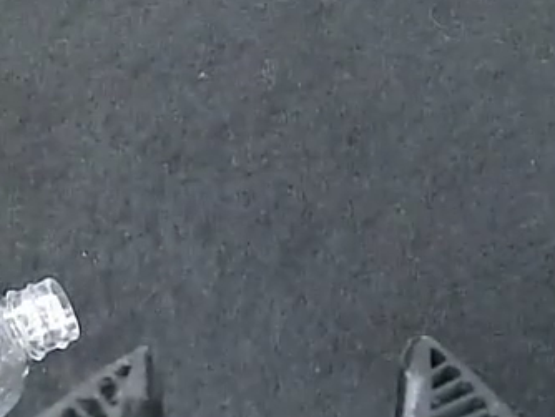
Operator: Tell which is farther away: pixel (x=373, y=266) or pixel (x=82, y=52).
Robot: Pixel (x=82, y=52)
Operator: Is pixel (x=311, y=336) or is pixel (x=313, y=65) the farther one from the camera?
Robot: Pixel (x=313, y=65)
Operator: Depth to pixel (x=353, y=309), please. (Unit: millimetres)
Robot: 216 millimeters
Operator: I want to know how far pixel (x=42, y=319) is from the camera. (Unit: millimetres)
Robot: 196 millimeters
